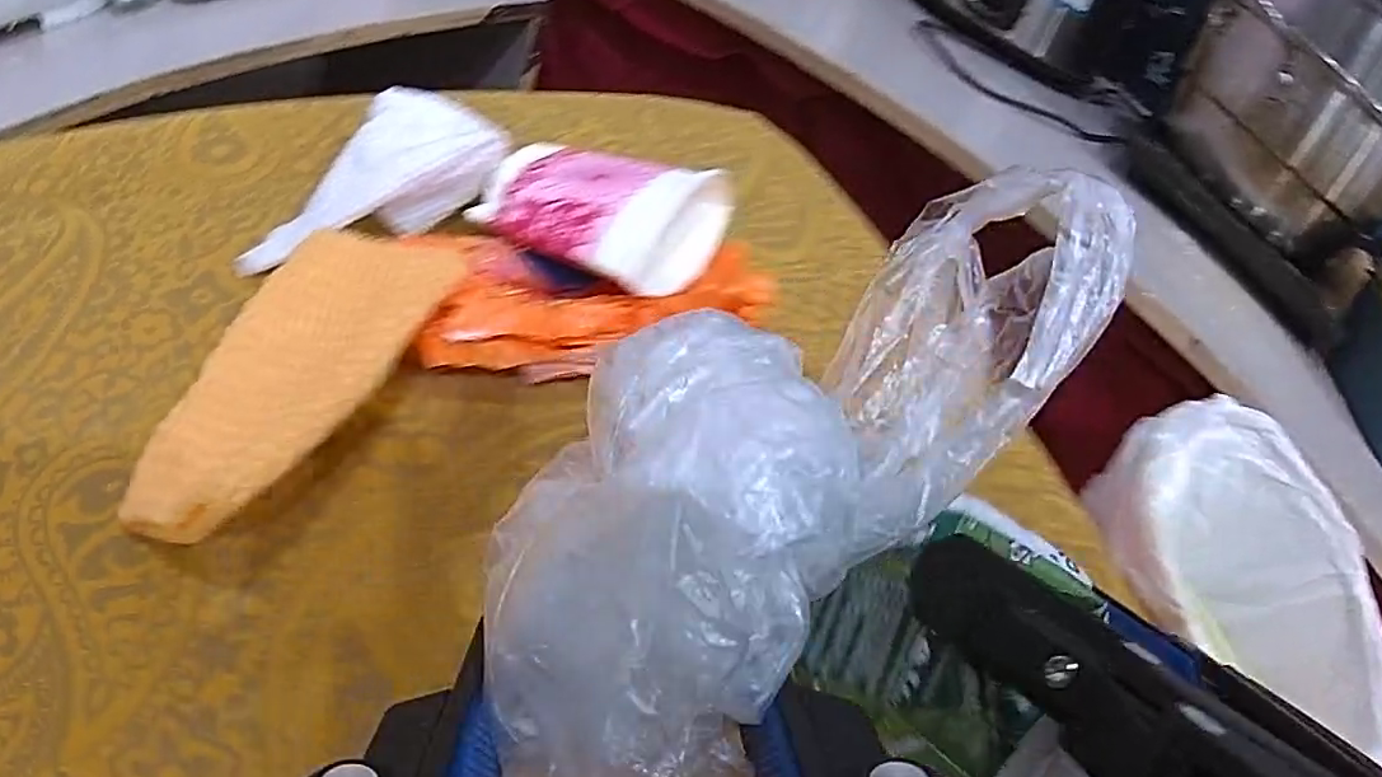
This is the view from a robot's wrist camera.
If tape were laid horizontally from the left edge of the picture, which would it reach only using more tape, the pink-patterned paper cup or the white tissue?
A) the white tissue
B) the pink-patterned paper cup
B) the pink-patterned paper cup
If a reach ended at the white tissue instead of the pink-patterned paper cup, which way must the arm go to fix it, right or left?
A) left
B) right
B) right
